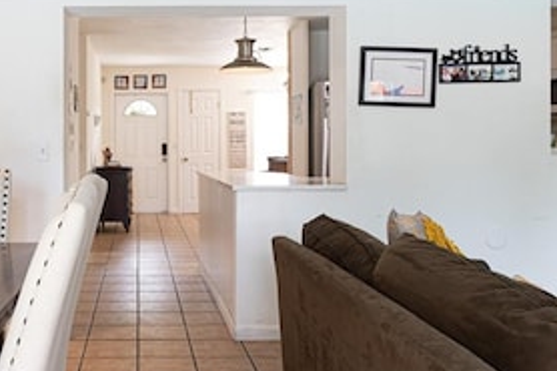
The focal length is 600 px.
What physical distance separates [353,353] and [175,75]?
25.5 feet

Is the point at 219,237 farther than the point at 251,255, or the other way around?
the point at 219,237

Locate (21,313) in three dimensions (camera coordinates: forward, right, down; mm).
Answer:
(975, -438, 220)

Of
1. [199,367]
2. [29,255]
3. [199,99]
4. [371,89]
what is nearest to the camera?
[29,255]

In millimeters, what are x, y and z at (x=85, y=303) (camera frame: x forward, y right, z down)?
(4139, -1376, 839)

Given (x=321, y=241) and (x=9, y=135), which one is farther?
(x=9, y=135)

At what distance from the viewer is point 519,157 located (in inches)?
157

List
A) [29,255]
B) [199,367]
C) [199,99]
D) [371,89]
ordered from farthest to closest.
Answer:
[199,99], [371,89], [199,367], [29,255]

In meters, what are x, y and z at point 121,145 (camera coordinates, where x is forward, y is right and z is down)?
(8.96, -2.43, -0.62)

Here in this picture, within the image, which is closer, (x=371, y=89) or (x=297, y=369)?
(x=297, y=369)

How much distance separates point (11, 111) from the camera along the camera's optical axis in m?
3.38

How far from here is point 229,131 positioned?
30.3ft

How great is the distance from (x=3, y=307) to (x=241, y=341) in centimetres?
223

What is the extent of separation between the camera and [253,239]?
362cm

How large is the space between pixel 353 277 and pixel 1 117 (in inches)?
97.5

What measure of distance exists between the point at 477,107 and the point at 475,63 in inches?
10.4

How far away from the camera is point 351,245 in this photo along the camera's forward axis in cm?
220

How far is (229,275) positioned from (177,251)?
97.7 inches

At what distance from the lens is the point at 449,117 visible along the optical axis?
3.88 metres

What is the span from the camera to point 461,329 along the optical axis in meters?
1.46

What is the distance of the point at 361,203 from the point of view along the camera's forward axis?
381cm

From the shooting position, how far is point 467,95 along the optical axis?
3.89m

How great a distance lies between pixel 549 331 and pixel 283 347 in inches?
59.0
